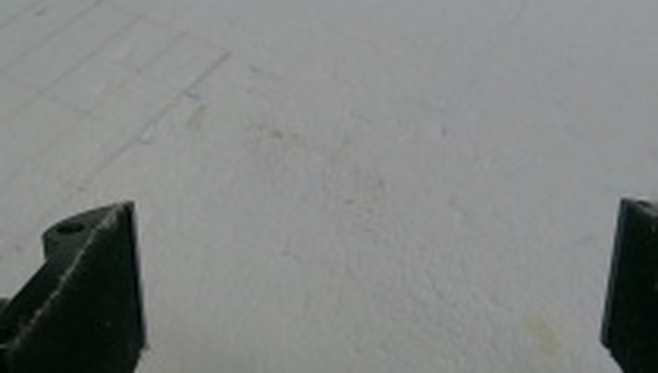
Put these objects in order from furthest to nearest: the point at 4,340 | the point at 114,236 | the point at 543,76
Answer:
the point at 543,76
the point at 114,236
the point at 4,340

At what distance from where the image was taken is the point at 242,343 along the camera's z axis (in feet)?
0.516

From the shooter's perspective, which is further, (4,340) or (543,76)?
(543,76)

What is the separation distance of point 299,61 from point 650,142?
0.111m

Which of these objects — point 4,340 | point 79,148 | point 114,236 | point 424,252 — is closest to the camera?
point 4,340

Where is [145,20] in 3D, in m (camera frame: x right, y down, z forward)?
(-0.065, -0.059, 0.242)

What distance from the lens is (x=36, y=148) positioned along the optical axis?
7.80 inches

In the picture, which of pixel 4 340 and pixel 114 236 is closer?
pixel 4 340

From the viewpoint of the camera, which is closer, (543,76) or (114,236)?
(114,236)

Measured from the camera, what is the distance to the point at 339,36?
0.238 metres

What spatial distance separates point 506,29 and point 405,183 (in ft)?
0.276

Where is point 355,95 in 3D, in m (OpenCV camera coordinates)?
(0.008, -0.028, 0.217)

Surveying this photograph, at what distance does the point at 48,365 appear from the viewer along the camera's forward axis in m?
0.074

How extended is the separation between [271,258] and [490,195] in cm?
6.4

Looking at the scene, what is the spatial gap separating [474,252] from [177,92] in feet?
0.345

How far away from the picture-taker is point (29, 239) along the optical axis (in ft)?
0.577

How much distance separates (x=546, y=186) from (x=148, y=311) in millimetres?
113

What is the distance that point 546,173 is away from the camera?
0.645ft

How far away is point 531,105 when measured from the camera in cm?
21.6

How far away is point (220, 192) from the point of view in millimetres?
188

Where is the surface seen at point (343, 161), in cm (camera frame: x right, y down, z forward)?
(0.4, -0.7, 19.8)

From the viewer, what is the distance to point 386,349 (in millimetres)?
158

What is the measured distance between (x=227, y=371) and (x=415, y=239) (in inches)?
2.36
